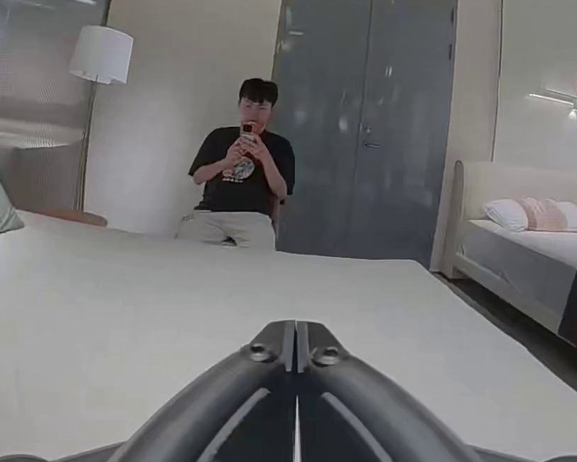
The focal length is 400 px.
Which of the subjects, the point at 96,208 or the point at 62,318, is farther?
the point at 96,208

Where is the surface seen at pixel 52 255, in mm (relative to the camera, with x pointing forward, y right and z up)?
(1039, -675, -96)

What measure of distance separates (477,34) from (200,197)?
264.1 cm

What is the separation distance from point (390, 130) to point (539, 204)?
4.255 ft

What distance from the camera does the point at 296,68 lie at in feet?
9.350

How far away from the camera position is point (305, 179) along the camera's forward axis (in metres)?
3.032

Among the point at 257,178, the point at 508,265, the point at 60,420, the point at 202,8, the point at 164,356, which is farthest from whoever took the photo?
the point at 202,8

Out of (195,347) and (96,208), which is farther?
(96,208)

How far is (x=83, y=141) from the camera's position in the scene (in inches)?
108.44

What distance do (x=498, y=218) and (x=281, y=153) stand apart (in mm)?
1728

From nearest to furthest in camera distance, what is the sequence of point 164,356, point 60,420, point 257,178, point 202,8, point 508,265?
point 60,420
point 164,356
point 257,178
point 508,265
point 202,8

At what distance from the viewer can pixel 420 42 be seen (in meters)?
2.837

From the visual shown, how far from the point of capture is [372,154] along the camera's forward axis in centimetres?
301.8

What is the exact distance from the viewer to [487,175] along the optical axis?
9.521ft

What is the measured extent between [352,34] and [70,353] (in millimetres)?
2918

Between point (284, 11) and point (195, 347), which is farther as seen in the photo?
point (284, 11)

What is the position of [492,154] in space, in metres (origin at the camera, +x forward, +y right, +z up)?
(3.047, 1.718, 0.588)

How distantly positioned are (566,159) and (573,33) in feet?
4.036

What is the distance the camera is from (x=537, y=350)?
6.014ft

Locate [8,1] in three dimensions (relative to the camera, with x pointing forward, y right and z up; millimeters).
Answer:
(1496, -1474, 1083)

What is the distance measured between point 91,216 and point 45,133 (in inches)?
28.23

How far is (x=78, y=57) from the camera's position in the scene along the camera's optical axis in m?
2.008

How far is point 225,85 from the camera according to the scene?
2835 mm
